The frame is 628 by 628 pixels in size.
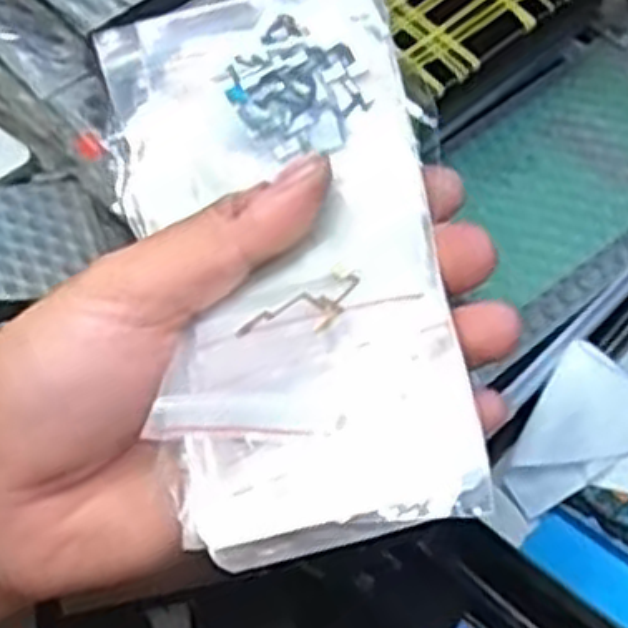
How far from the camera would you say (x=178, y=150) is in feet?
1.018

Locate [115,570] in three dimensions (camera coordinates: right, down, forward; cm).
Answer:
(-5.2, 6.7, 28.8)

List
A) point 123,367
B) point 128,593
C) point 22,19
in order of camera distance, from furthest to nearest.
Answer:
point 22,19, point 128,593, point 123,367

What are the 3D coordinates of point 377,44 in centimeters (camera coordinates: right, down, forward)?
(1.7, -7.3, 30.2)

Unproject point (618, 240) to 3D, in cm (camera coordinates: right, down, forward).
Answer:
(10.7, -2.6, 39.2)

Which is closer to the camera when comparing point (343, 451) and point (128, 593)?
point (343, 451)

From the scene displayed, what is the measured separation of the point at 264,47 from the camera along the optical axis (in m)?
0.302

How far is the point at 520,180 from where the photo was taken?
40.8cm

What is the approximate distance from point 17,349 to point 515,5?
0.229 metres

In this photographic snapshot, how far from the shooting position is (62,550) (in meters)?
0.283

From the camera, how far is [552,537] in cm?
37.2

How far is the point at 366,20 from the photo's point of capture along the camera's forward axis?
0.984 feet

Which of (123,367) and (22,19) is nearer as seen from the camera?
(123,367)

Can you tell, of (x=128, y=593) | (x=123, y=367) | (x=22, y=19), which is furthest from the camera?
(x=22, y=19)

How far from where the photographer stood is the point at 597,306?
382 millimetres

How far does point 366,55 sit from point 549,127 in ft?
0.482

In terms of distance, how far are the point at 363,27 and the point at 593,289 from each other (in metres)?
0.133

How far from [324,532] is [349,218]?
0.266 feet

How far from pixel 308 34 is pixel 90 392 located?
112 mm

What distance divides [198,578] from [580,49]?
0.849 feet

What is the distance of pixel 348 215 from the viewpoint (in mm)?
291

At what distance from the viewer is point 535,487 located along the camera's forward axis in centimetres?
37.5

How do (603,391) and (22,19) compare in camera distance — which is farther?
(22,19)
